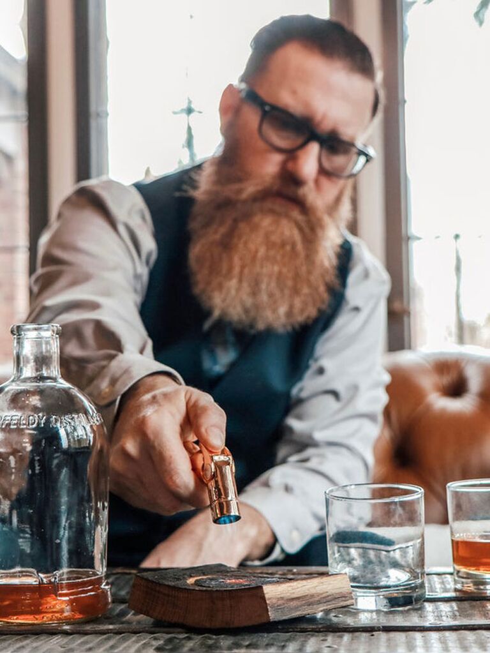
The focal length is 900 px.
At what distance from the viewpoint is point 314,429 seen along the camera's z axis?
1.09 m

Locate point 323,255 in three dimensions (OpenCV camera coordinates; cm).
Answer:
(10, -9, 117)

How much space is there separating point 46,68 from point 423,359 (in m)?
0.77

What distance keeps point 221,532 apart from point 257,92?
1.79ft

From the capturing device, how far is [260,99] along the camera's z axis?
1132mm

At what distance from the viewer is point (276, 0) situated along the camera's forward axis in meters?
1.17

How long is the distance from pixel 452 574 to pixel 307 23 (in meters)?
0.76

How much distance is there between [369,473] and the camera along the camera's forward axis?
1167mm

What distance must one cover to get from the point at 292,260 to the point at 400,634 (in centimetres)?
69

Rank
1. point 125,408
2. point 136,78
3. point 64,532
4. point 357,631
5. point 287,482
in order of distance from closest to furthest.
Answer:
point 357,631
point 64,532
point 125,408
point 287,482
point 136,78

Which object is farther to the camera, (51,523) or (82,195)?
(82,195)

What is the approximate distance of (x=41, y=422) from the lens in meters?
0.58

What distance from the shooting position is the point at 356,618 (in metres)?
0.53

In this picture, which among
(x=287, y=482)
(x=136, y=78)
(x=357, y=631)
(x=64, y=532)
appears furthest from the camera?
(x=136, y=78)

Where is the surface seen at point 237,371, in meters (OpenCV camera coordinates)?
(-0.01, 0.05, 1.02)

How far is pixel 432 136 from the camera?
143cm

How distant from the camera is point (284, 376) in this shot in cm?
108

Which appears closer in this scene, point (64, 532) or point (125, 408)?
point (64, 532)

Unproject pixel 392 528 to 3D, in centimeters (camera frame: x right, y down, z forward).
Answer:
(10, 13, 58)

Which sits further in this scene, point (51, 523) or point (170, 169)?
point (170, 169)

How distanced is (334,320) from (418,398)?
0.35 metres

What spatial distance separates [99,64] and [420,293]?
62 centimetres

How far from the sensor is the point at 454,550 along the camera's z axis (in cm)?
64
